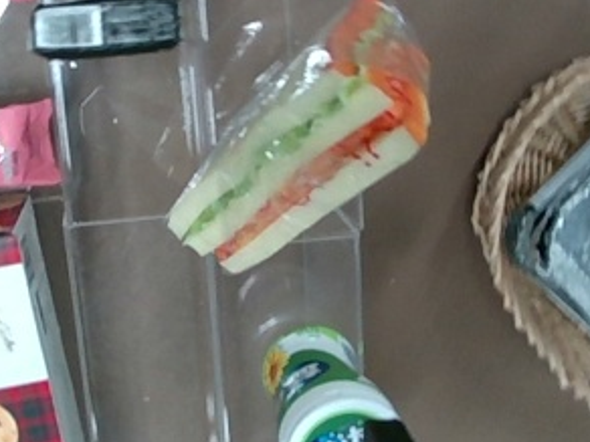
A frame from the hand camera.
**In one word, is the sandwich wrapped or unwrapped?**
Wrapped

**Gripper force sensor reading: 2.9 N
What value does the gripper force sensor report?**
2.9 N

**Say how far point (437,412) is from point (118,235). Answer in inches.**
11.2

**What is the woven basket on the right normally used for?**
It is normally used for holding or carrying items.

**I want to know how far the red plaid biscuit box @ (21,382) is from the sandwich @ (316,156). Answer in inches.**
9.7

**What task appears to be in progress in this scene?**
Food and household items appear to be being sorted or arranged on a table.

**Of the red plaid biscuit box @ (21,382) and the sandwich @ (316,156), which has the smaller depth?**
sandwich

